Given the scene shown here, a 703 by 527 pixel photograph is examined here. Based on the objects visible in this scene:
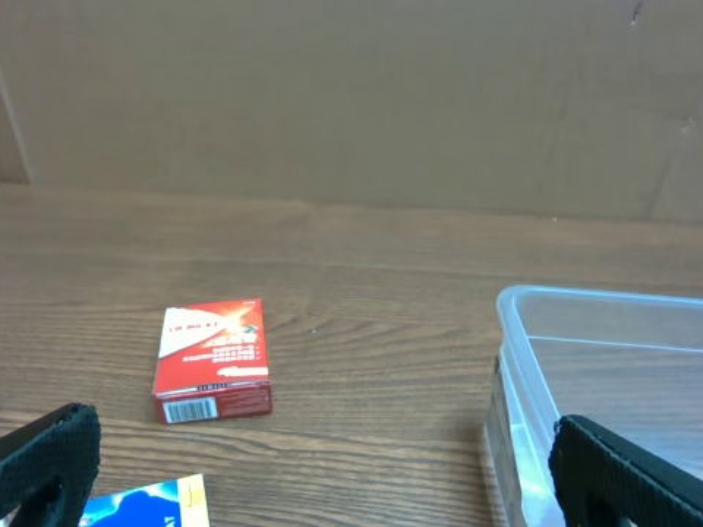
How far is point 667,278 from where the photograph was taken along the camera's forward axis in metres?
0.502

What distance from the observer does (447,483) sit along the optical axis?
276mm

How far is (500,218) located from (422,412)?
0.354 m

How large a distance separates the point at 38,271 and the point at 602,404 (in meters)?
0.491

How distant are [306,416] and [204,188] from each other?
0.398 metres

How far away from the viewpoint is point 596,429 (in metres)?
0.087

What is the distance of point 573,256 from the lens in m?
0.530

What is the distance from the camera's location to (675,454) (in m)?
0.308

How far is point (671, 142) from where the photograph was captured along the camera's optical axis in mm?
582

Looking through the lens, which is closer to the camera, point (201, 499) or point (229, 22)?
point (201, 499)

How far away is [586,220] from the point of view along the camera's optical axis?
2.035 feet

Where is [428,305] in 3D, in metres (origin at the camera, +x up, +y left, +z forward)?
(-0.037, -0.068, 0.432)

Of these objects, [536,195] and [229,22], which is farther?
[536,195]

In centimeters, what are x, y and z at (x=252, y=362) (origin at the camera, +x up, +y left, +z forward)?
(-6.4, 6.4, 30.3)

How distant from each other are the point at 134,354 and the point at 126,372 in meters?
0.018

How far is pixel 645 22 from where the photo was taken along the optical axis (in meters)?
0.517

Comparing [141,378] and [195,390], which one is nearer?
[195,390]

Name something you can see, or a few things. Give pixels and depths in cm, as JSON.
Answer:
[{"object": "blue-yellow box", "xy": [147, 504], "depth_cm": 22.0}, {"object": "brown cardboard wall", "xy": [322, 101], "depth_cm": 55.7}, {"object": "red box", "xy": [214, 360], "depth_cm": 30.2}]
